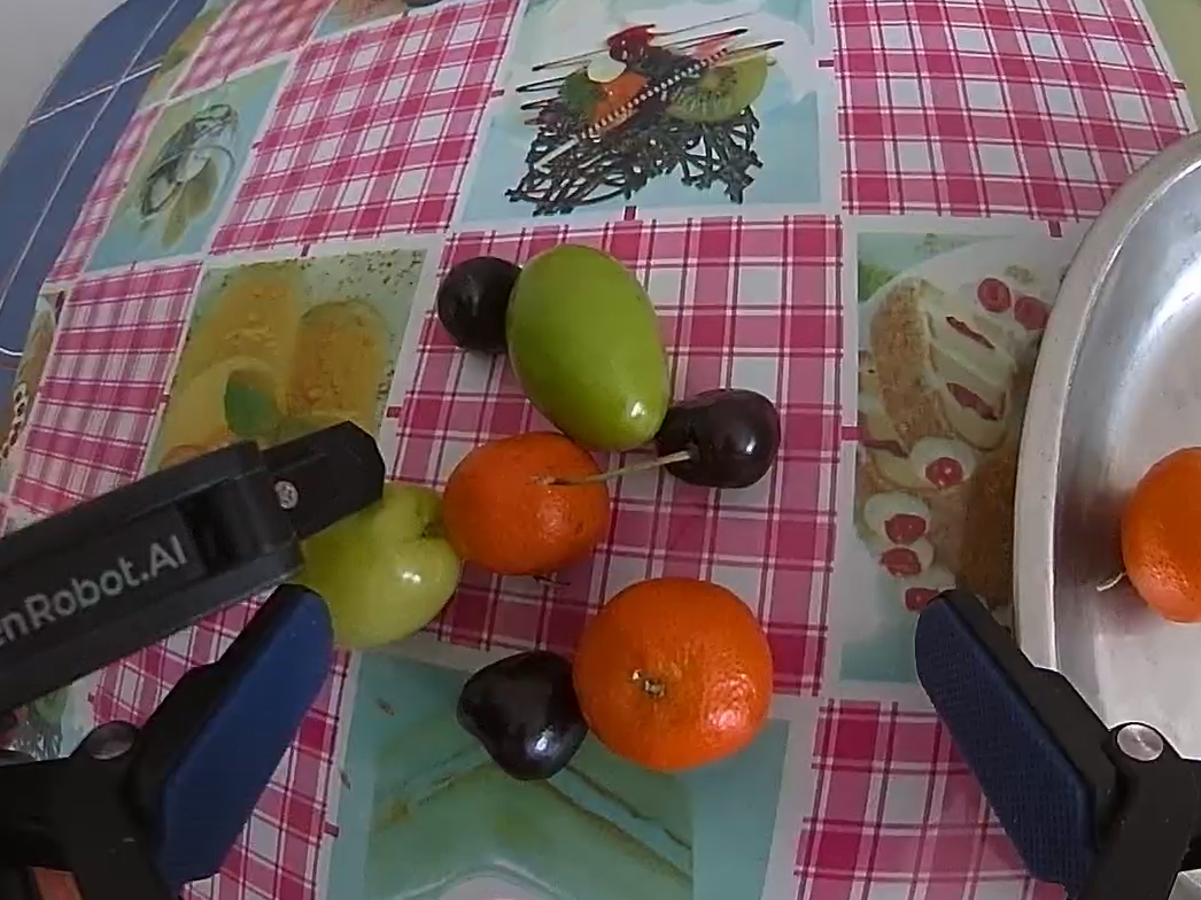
With the gripper opened to 2 centimetres, will the green mango at <588, 346> fit between the fingers? (yes/no)
Answer:
no
i need the depth for the green apple-like fruit at <381, 567>
Roughly is fine. Spell it out.
Answer:
fifteen centimetres
How far is the steel plate at <1179, 217> from the green apple-like fruit at <381, 567>? Roughly is fine. Spell it out.
Answer:
twenty-one centimetres
Camera-to-steel plate at <1179, 217> range? Roughly is fine. Spell it out.
Answer:
thirteen centimetres
